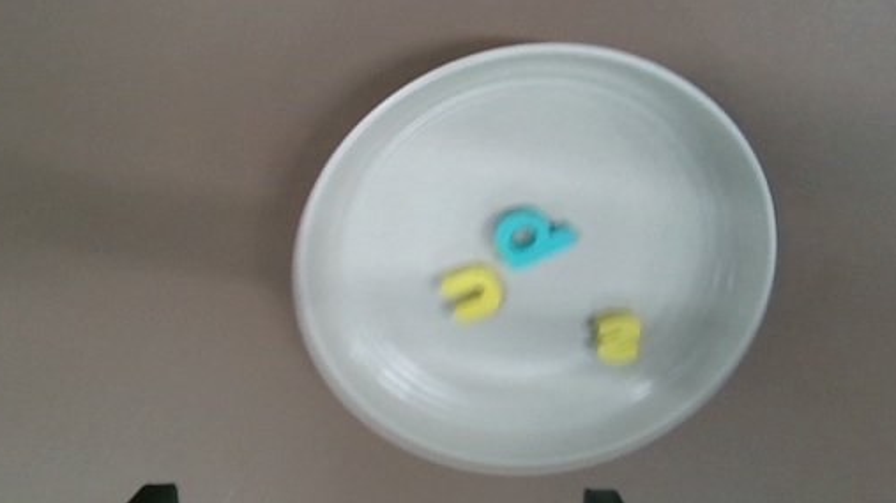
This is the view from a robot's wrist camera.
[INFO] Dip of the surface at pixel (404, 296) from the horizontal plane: 5°
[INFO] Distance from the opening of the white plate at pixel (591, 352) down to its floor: 2.1 centimetres
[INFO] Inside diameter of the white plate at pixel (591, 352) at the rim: 19.1 centimetres
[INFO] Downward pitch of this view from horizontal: 65°
